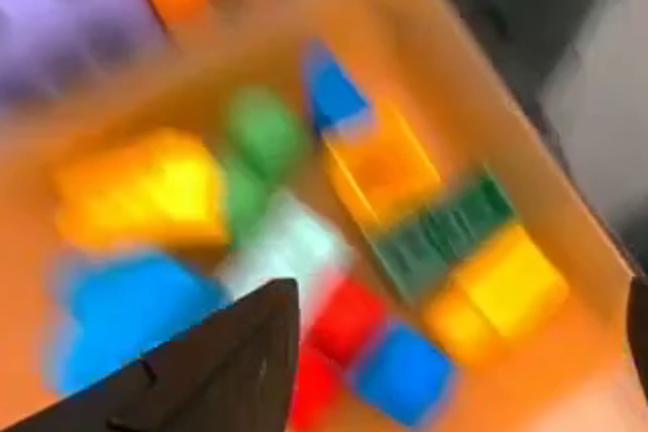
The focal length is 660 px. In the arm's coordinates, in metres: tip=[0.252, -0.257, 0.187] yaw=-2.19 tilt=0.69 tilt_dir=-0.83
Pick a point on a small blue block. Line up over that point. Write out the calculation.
Small blue block: at (402, 380)
Going straight down, the gripper lands at: (360, 360)
Error right in the picture ≈ 0.014 m
Error up in the picture ≈ -0.007 m
Picture right, in the arm's axes = (cos(yaw), sin(yaw)) = (cos(-2.19), sin(-2.19)) = (-0.580, -0.814)
Picture up, in the arm's axes = (-sin(yaw), cos(yaw)) = (0.814, -0.580)
Move = error right × picture right + error up × picture up = 0.014 × (-0.580, -0.814) + (-0.007) × (0.814, -0.580) = (-0.014, -0.007) m
Goal = tip + move = (0.252, -0.257) + (-0.014, -0.007) = (0.238, -0.264) m
Distance to move = √((-0.014)² + (-0.007)²) = 0.016 m
Already lined up (within 0.02 m)? 0.016 < 0.02, so yes
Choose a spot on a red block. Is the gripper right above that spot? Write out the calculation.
Red block: at (344, 332)
Going straight down, the gripper lands at: (360, 360)
Error right in the picture ≈ -0.006 m
Error up in the picture ≈ 0.012 m
Picture right, in the arm's axes = (cos(yaw), sin(yaw)) = (cos(-2.19), sin(-2.19)) = (-0.580, -0.814)
Picture up, in the arm's axes = (-sin(yaw), cos(yaw)) = (0.814, -0.580)
Move = error right × picture right + error up × picture up = -0.006 × (-0.580, -0.814) + 0.012 × (0.814, -0.580) = (0.013, -0.002) m
Goal = tip + move = (0.252, -0.257) + (0.013, -0.002) = (0.265, -0.259) m
Distance to move = √(0.013² + (-0.002)²) = 0.013 m
Lined up (within 0.02 m)? 0.013 < 0.02, so yes
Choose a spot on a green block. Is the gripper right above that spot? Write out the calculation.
Green block: at (263, 126)
Going straight down, the gripper lands at: (360, 360)
Error right in the picture ≈ -0.042 m
Error up in the picture ≈ 0.092 m
Picture right, in the arm's axes = (cos(yaw), sin(yaw)) = (cos(-2.19), sin(-2.19)) = (-0.580, -0.814)
Picture up, in the arm's axes = (-sin(yaw), cos(yaw)) = (0.814, -0.580)
Move = error right × picture right + error up × picture up = -0.042 × (-0.580, -0.814) + 0.092 × (0.814, -0.580) = (0.099, -0.019) m
Goal = tip + move = (0.252, -0.257) + (0.099, -0.019) = (0.351, -0.276) m
Distance to move = √(0.099² + (-0.019)²) = 0.101 m
Lined up (within 0.02 m)? 0.101 ≥ 0.02, so no
